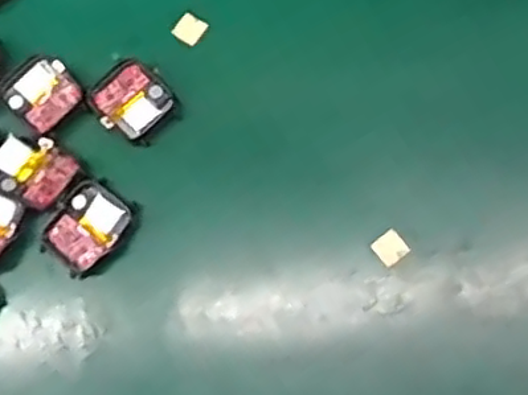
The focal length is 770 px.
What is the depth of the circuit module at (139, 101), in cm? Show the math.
Edge pixels: (103, 77), (159, 127)
Real size ≈ 4.2 cm
Size in the image = sqrt((159 - 103)^2 + (127 - 77)^2) = 75 px
Distance from the camera = focal length * real size / size in the image = 770 * 4.2 / 75 = 43.1 cm
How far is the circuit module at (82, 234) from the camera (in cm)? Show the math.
Edge pixels: (116, 194), (61, 261)
Real size ≈ 4.7 cm
Size in the image = sqrt((116 - 61)^2 + (261 - 194)^2) = 87 px
Distance from the camera = focal length * real size / size in the image = 770 * 4.7 / 87 = 41.6 cm
